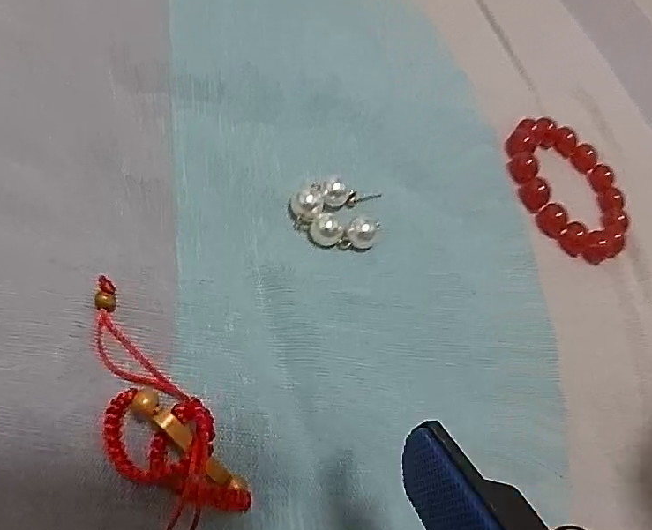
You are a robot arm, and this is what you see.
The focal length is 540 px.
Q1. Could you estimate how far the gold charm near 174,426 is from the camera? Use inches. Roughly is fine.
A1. 5 in

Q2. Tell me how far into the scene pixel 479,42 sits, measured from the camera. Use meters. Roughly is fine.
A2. 0.29 m

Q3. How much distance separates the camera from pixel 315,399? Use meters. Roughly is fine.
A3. 0.17 m

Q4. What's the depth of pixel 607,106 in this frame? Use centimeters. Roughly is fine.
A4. 30 cm

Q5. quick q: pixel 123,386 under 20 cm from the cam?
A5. yep

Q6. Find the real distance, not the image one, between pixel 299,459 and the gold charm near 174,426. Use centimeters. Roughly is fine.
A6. 4 cm

